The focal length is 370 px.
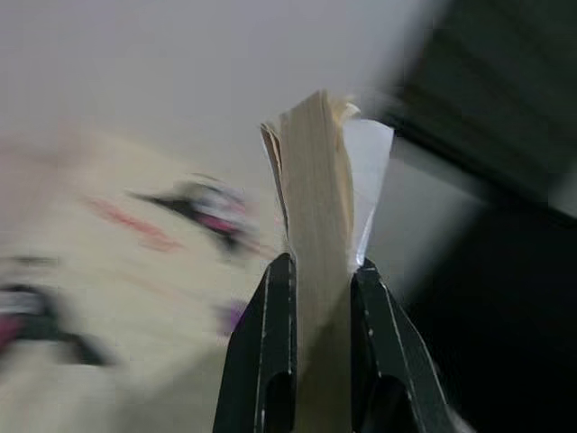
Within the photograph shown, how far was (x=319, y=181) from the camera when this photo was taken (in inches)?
4.46

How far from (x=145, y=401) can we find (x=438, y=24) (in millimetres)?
908

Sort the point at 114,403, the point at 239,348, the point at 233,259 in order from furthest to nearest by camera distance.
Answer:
the point at 233,259, the point at 114,403, the point at 239,348

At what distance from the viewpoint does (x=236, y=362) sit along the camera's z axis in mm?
69

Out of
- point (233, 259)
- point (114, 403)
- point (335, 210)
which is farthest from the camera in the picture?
point (233, 259)

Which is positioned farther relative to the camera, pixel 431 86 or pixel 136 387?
pixel 431 86

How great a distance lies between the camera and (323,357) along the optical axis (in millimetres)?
88

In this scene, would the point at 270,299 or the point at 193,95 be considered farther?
the point at 193,95

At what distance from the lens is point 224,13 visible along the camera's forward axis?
0.78 meters

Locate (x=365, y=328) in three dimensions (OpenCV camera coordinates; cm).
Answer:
(1.6, 2.4, 7.6)

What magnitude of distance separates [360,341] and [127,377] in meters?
0.34

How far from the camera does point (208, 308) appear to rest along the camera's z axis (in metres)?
0.51

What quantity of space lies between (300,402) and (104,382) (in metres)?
0.32

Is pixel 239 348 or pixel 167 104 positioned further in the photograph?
pixel 167 104

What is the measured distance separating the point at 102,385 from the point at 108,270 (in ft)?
0.57

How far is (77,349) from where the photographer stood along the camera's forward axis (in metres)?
0.35

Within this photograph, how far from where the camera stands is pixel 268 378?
0.213 ft

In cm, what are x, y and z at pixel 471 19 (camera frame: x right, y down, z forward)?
(41.6, -44.7, 82.9)

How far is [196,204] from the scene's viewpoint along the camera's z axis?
0.77 metres

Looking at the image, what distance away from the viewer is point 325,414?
0.08m

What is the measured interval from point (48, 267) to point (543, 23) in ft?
3.67

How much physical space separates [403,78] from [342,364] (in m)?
0.90

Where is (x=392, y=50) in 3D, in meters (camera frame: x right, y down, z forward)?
(0.242, -0.390, 0.860)
